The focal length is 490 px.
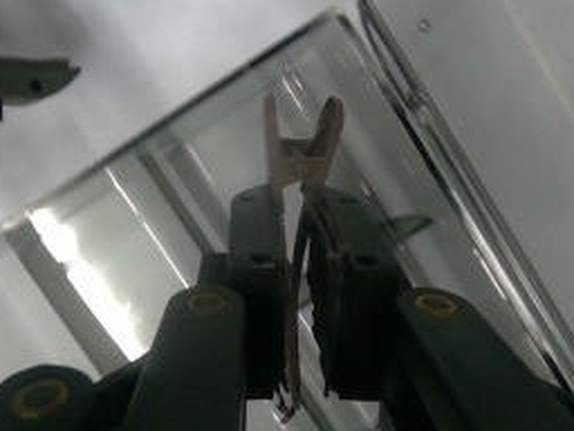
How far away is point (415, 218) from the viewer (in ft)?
0.528

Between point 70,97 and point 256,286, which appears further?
point 70,97

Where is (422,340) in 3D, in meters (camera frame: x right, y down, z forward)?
(0.018, 0.016, 0.066)

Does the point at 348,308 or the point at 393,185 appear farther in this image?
the point at 393,185

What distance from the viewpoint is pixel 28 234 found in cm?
15.2

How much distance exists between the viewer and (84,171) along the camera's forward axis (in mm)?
153

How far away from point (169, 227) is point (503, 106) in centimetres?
11.8

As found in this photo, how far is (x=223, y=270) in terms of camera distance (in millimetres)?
82

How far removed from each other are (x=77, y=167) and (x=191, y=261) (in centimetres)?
4.8

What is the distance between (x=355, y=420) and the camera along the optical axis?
0.553 feet

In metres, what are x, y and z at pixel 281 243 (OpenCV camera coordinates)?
(-0.001, 0.005, 0.085)

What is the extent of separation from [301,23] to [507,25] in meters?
0.068

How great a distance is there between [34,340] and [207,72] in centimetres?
10.6

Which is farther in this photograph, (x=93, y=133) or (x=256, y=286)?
(x=93, y=133)

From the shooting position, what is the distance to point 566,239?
0.175 m

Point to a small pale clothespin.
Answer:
[301,144]

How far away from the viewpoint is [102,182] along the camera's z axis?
153 mm

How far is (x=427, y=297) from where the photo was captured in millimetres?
76
